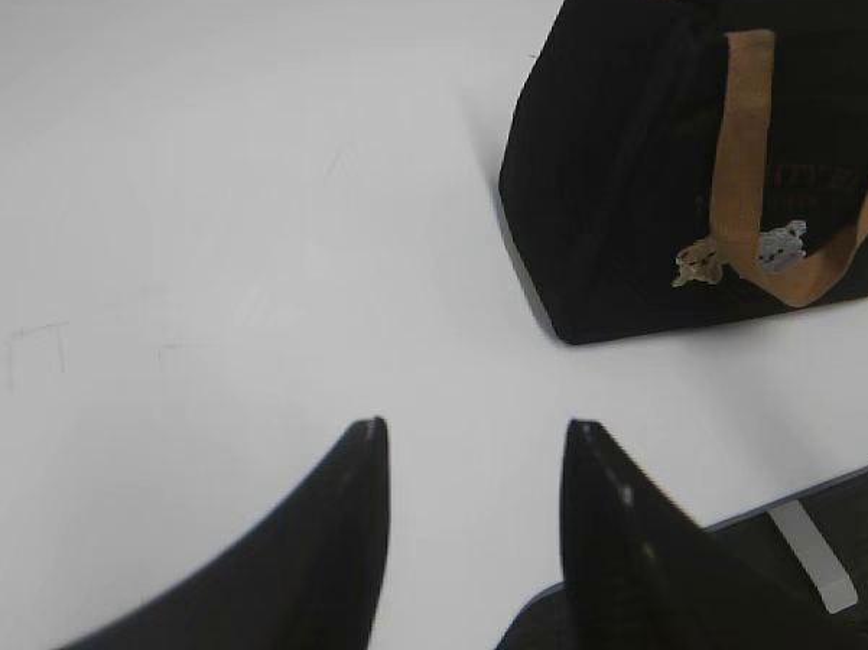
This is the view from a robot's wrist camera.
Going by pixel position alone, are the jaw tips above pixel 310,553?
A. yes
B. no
A
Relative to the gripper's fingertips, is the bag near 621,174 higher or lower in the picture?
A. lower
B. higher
B
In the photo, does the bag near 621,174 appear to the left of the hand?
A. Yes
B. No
B
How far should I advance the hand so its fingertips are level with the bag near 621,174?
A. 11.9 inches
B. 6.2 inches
B
